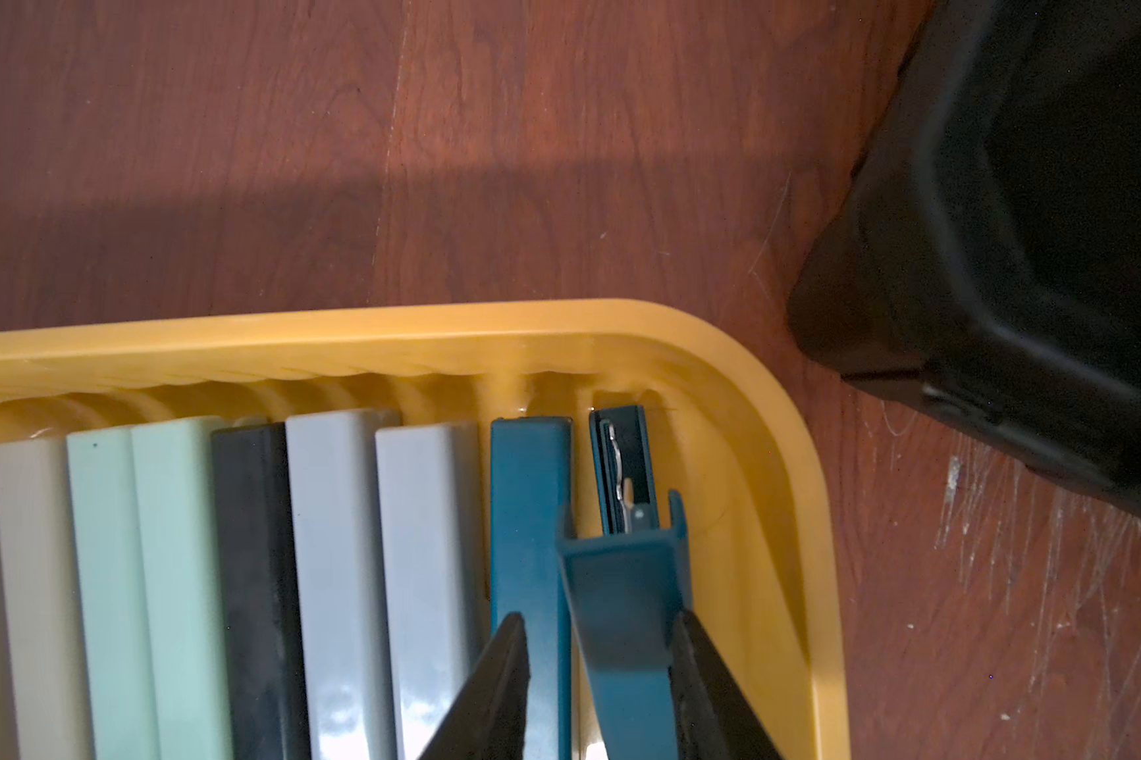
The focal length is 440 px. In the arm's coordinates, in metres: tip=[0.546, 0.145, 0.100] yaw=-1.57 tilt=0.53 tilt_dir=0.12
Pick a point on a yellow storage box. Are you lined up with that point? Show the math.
Yellow storage box: at (403, 329)
Where the gripper would land: (610, 633)
Gap right in the picture ~ -0.053 m
Gap up in the picture ~ 0.066 m
Picture right, in the arm's axes = (cos(yaw), sin(yaw)) = (cos(-1.57), sin(-1.57)) = (0.001, -1.000)
Picture up, in the arm's axes = (-sin(yaw), cos(yaw)) = (1.000, 0.001)
Move = gap right * picture right + gap up * picture up = -0.053 * (0.001, -1.000) + 0.066 * (1.000, 0.001) = (0.066, 0.053) m
Target = tip + move = (0.546, 0.145) + (0.066, 0.053) = (0.612, 0.198) m
Distance to move = sqrt(0.066**2 + 0.053**2) = 0.085 m
Lined up (within 0.02 m)? 0.085 >= 0.02, so no
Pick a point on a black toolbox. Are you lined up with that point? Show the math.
Black toolbox: at (1052, 239)
Where the gripper would land: (610, 633)
Gap right in the picture ~ 0.060 m
Gap up in the picture ~ 0.067 m
Picture right, in the arm's axes = (cos(yaw), sin(yaw)) = (cos(-1.57), sin(-1.57)) = (0.001, -1.000)
Picture up, in the arm's axes = (-sin(yaw), cos(yaw)) = (1.000, 0.001)
Move = gap right * picture right + gap up * picture up = 0.060 * (0.001, -1.000) + 0.067 * (1.000, 0.001) = (0.067, -0.060) m
Target = tip + move = (0.546, 0.145) + (0.067, -0.060) = (0.613, 0.085) m
Distance to move = sqrt(0.067**2 + (-0.060)**2) = 0.090 m
Lined up (within 0.02 m)? 0.090 >= 0.02, so no
